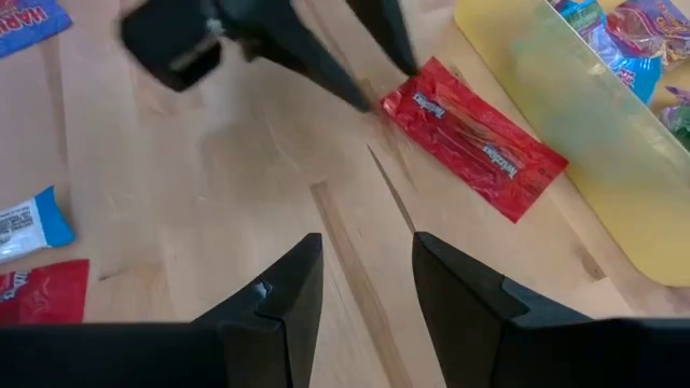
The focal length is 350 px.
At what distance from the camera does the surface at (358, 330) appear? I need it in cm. 17.3 cm.
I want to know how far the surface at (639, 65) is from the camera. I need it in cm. 23.3 cm.
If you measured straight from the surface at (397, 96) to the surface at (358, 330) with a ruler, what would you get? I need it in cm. 14.6 cm.
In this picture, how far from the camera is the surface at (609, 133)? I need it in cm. 17.5 cm.
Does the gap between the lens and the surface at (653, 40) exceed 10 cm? Yes.
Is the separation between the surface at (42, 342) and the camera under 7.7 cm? Yes.
